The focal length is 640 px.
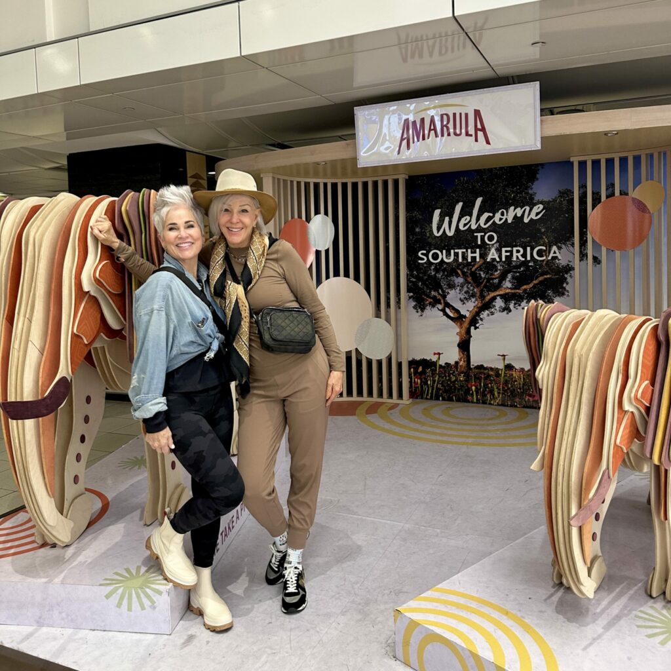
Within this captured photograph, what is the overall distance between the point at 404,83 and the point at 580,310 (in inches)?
109

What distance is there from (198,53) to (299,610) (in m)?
3.17

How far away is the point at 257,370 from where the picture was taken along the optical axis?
2.47m

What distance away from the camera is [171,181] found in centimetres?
633

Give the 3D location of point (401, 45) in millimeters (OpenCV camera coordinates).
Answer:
(380, -1673, 3703)

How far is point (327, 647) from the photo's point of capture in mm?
2293

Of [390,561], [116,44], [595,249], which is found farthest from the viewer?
[595,249]

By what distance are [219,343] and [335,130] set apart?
4.48 meters

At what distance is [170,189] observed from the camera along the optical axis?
232 centimetres

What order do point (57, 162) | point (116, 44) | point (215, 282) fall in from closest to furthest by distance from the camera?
point (215, 282), point (116, 44), point (57, 162)

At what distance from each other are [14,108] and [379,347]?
3.52 metres

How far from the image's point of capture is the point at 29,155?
272 inches

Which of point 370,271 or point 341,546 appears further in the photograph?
point 370,271

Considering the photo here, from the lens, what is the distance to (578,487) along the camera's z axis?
205 centimetres

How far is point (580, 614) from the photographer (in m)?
2.14

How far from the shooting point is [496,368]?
5.87m

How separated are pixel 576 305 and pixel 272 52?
3.03 m

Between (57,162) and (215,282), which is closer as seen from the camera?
(215,282)

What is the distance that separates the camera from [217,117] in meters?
5.25

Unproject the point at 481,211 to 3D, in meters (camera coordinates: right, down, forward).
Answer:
(1.30, -1.10, 5.69)

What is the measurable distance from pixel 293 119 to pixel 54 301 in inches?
153

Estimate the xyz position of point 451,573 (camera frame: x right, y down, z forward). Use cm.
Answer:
(51, 105, 283)

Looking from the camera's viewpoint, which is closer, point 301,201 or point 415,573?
point 415,573
